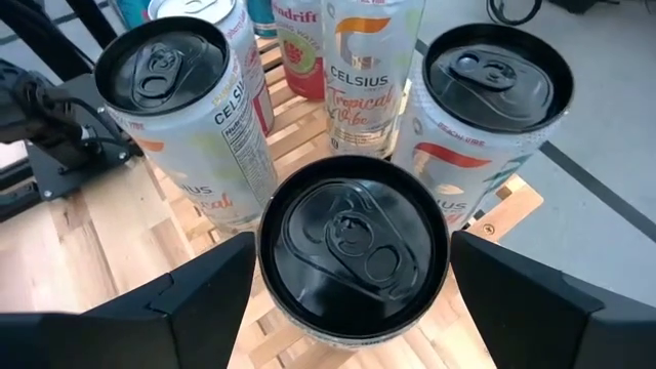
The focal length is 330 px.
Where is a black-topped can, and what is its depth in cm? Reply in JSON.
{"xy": [354, 240], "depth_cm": 10.5}
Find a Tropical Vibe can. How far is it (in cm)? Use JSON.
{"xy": [370, 26], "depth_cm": 16.5}
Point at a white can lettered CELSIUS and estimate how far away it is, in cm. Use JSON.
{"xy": [238, 29], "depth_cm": 20.6}
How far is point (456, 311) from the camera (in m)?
0.38
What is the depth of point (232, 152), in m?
0.15
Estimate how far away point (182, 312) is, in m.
0.06
